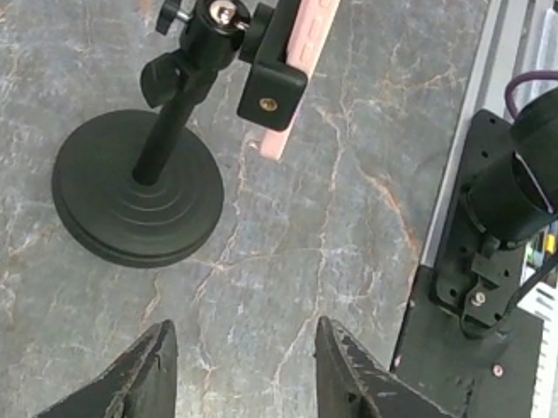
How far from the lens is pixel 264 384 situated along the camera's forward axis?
0.417 metres

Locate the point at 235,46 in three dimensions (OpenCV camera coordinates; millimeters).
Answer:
(-19, -71, 296)

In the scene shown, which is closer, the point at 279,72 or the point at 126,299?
the point at 279,72

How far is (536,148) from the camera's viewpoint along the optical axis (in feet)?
1.441

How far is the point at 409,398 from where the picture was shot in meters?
0.097

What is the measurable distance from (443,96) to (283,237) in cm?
22.4

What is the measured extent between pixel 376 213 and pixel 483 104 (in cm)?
17.6

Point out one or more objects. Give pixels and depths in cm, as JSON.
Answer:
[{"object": "single black stand", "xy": [138, 187], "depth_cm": 42.3}]

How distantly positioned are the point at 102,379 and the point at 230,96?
422mm

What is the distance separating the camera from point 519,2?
700 millimetres

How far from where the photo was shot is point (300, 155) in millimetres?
509

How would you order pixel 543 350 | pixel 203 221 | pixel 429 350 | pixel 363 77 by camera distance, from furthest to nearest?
pixel 363 77 > pixel 543 350 > pixel 429 350 > pixel 203 221

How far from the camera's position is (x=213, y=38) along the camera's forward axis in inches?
11.41

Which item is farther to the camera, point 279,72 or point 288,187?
point 288,187

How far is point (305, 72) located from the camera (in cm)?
27.6

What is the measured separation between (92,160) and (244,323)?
5.62 inches

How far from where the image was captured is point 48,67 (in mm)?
461

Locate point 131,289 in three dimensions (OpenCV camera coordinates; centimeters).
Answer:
(-9.2, 5.1, 41.2)
